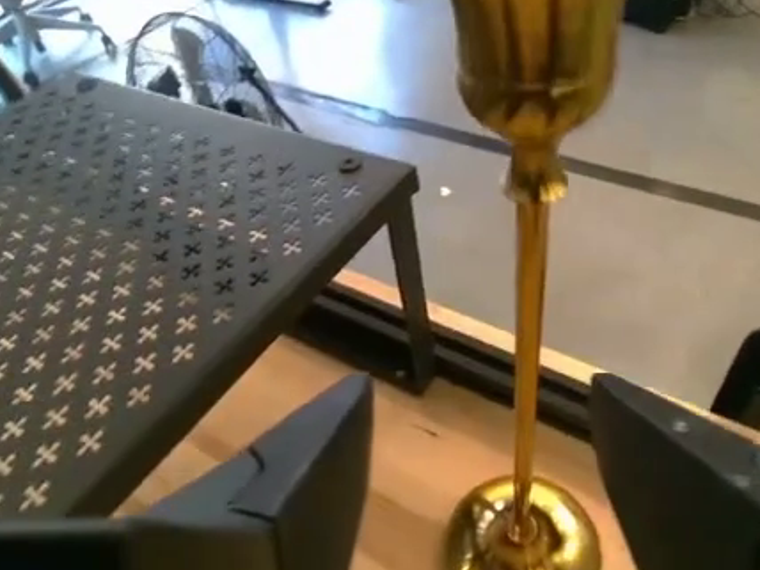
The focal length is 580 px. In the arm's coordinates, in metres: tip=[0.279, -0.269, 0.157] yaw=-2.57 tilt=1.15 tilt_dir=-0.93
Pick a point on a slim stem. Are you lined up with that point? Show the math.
Slim stem: pixel (531, 332)
Going straight down, the gripper lands at: (500, 464)
Gap right in the image ~ 0.009 m
Gap up in the image ~ 0.017 m
Image right, in the arm's axes = (cos(yaw), sin(yaw)) = (cos(-2.57), sin(-2.57)) = (-0.841, -0.541)
Image up, in the arm's axes = (-sin(yaw), cos(yaw)) = (0.541, -0.841)
Move = gap right * image right + gap up * image up = 0.009 * (-0.841, -0.541) + 0.017 * (0.541, -0.841) = (0.002, -0.019) m
New position = tip + move = (0.279, -0.269) + (0.002, -0.019) = (0.281, -0.288) m
Length of the move = sqrt(0.002**2 + (-0.019)**2) = 0.019 m
Lined up (within 0.02 m)? 0.019 < 0.02, so yes
